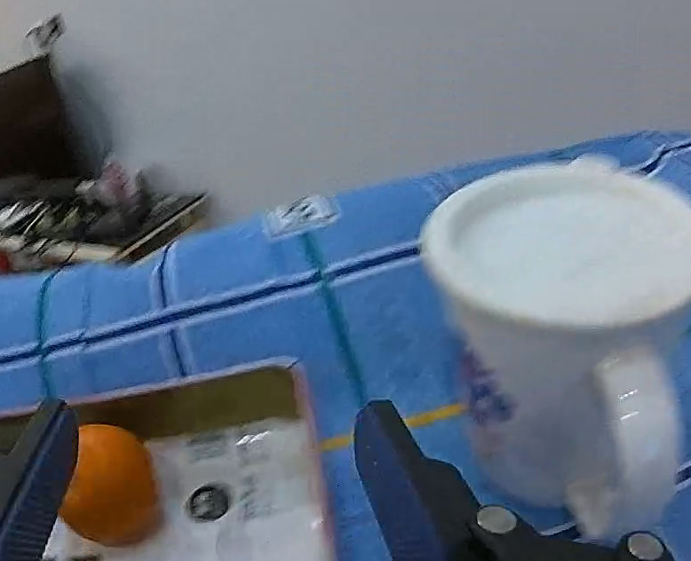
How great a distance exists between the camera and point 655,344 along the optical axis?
0.134m

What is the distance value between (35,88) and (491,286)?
176.1 cm

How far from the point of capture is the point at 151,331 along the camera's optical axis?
0.257 meters

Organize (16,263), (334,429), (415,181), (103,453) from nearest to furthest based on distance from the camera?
1. (103,453)
2. (334,429)
3. (415,181)
4. (16,263)

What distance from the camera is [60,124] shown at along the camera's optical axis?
58.76 inches

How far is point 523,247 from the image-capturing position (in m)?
0.172

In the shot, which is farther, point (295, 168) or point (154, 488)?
point (295, 168)

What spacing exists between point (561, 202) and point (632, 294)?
0.205 ft

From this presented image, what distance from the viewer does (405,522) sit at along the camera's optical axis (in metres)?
0.091

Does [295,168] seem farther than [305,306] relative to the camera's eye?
Yes

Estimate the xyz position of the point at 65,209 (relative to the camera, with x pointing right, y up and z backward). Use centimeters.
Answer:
(-88.2, 23.0, -155.9)

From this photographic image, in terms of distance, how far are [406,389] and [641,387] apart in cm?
13.2

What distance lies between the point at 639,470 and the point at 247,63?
1.327 meters

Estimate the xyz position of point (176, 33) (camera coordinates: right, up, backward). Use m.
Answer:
(-0.425, 0.666, -1.301)

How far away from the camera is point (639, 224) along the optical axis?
0.168 meters

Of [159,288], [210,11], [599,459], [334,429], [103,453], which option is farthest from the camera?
[210,11]

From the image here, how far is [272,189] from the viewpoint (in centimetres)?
144.5

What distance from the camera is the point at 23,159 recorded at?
66.01 inches

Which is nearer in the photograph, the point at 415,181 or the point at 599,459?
the point at 599,459

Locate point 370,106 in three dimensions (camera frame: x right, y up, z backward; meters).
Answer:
(0.068, 0.388, -1.196)

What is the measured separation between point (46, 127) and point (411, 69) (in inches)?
46.62

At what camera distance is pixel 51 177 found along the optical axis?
1.660 m

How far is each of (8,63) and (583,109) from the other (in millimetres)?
1945
